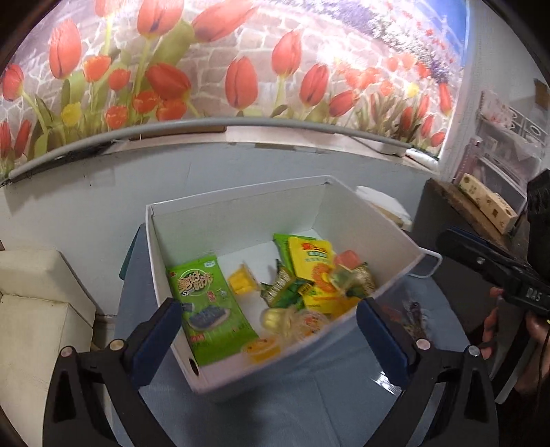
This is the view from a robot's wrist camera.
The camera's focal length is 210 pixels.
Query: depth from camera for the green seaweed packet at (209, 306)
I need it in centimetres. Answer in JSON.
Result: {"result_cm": 24.6}
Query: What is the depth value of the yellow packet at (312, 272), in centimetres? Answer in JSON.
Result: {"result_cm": 28.8}
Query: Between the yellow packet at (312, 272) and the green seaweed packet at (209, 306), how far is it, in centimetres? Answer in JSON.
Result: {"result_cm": 14.5}
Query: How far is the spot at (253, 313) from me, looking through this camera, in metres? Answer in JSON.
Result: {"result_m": 0.260}
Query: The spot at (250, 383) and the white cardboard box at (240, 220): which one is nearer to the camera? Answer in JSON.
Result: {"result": "spot at (250, 383)"}
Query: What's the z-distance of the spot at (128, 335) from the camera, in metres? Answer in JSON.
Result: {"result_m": 0.205}
